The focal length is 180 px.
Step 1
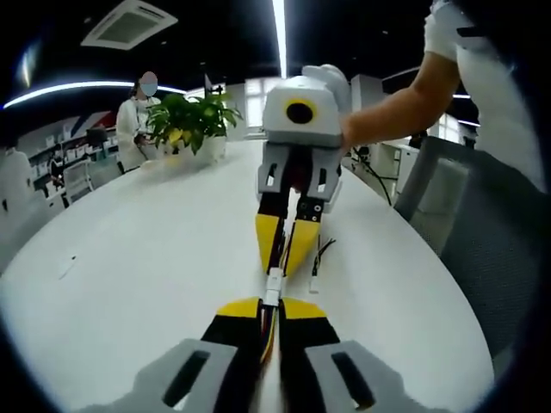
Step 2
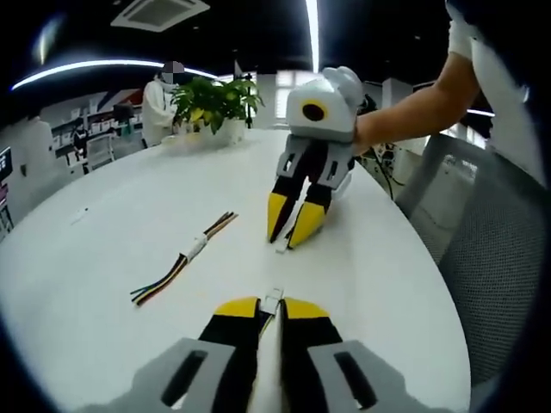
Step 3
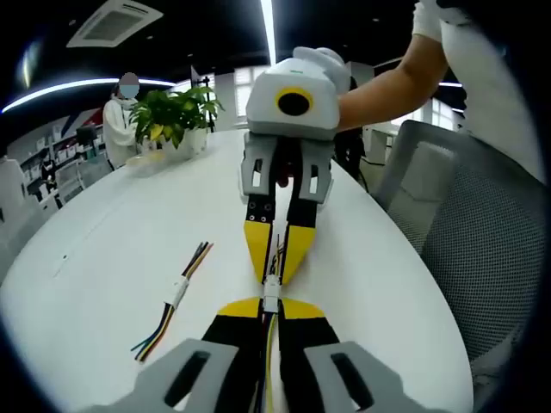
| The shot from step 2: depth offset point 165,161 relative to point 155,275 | 389 millimeters |
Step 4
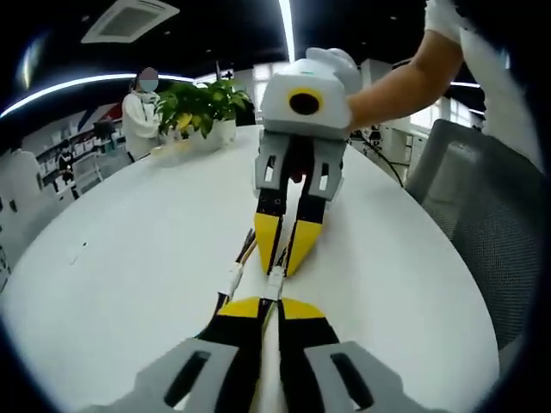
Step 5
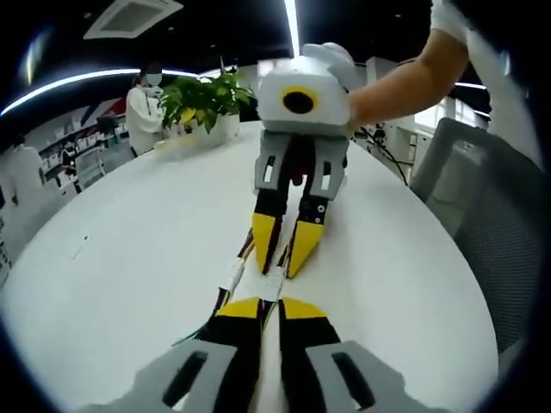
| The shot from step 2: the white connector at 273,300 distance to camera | 121 millimeters |
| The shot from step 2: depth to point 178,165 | 461 millimeters |
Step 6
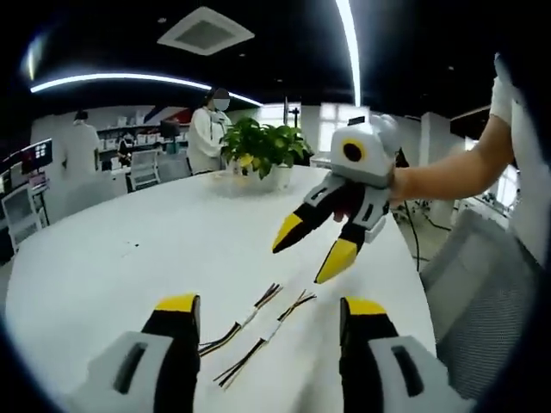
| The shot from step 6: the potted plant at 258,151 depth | 669 millimeters |
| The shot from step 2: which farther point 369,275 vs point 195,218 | point 195,218 |
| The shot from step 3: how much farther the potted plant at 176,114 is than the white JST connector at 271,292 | 382 millimeters |
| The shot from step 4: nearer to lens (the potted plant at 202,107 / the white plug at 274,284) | the white plug |
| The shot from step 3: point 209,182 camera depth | 396 millimeters |
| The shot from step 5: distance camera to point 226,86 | 516 millimeters |
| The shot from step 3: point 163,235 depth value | 232 millimeters |
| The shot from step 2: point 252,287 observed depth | 135 millimeters |
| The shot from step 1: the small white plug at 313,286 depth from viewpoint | 160 millimeters |
